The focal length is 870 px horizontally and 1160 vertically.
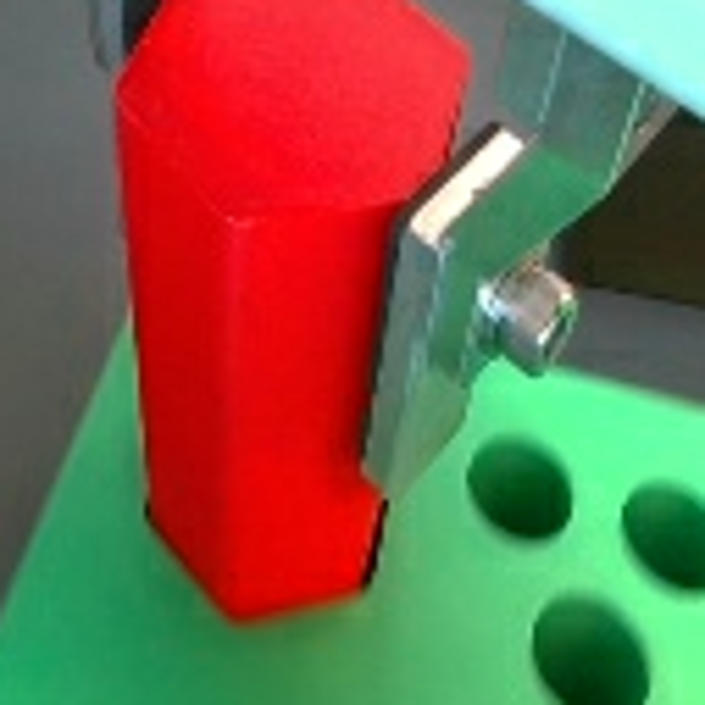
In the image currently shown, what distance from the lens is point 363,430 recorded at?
13.6 cm

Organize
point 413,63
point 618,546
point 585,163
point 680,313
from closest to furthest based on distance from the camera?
point 585,163 → point 413,63 → point 618,546 → point 680,313

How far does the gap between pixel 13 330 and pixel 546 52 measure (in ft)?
0.686

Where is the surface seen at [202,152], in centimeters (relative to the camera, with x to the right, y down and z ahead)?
(-2.0, -1.9, 11.4)

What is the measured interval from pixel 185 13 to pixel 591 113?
59mm

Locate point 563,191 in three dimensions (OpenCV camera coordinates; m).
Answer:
(0.025, -0.014, 0.111)

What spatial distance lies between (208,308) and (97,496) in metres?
0.067

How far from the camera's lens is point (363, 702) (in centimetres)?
15.2

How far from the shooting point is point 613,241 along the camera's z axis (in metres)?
0.298

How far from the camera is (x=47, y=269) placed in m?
0.286

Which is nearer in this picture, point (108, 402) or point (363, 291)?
point (363, 291)

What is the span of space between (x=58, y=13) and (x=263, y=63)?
28.5 centimetres

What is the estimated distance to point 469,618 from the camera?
0.163 metres

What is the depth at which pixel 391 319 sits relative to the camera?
0.390ft

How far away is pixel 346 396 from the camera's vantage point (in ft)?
0.430

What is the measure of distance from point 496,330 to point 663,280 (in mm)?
206

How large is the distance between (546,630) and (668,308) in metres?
0.157

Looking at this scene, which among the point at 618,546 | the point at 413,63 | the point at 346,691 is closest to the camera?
the point at 413,63

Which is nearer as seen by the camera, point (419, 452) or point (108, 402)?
point (419, 452)

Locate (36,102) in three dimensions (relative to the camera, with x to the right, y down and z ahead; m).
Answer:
(-0.124, -0.074, 0.338)

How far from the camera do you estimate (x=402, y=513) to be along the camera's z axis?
0.175 m

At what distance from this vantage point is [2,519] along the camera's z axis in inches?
9.02

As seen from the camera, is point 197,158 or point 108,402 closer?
point 197,158
